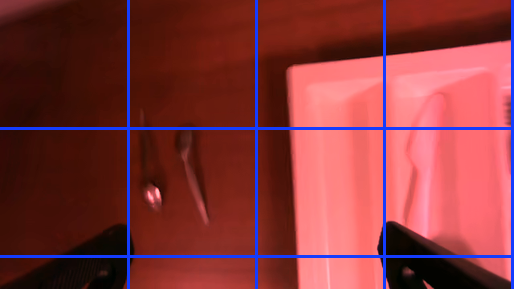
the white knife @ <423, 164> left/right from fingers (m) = right 0.176
